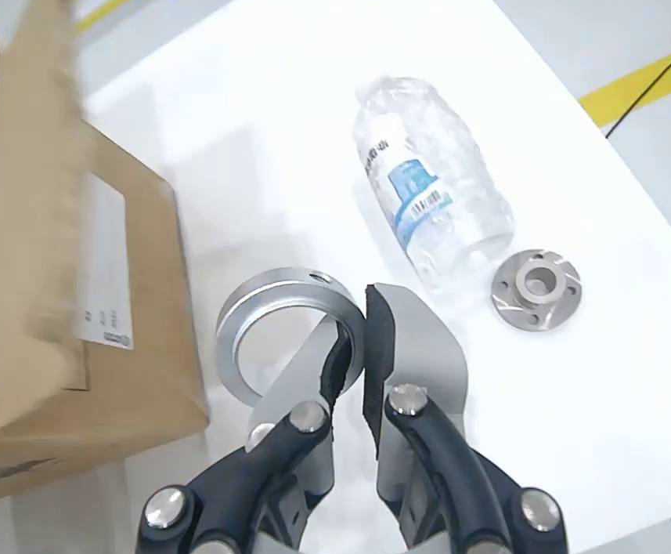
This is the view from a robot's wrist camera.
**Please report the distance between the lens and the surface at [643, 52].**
It's 84.9 cm away.

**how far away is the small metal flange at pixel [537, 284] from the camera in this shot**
I'd say 23.9 cm.

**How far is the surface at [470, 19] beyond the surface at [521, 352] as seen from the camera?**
My estimate is 9.4 cm.

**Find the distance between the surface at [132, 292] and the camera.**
27.6 cm.

